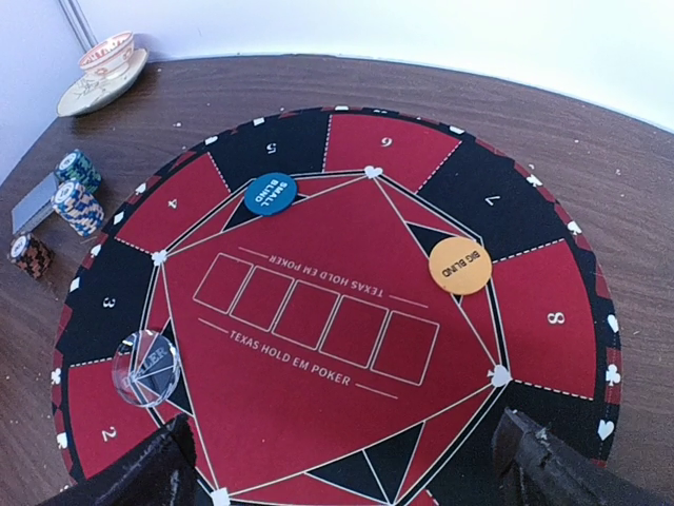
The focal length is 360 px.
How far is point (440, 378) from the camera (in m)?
0.22
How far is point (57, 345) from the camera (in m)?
0.25
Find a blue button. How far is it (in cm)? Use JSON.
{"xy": [271, 192], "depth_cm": 31.3}
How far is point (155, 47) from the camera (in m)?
0.55
